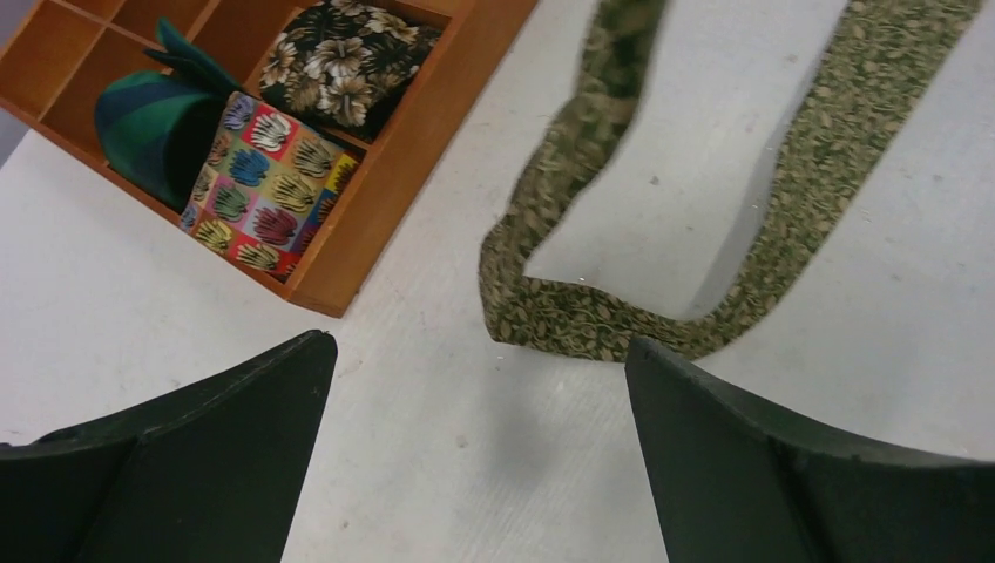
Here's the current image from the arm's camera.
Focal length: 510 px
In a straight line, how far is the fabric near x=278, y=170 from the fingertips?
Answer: approx. 147 millimetres
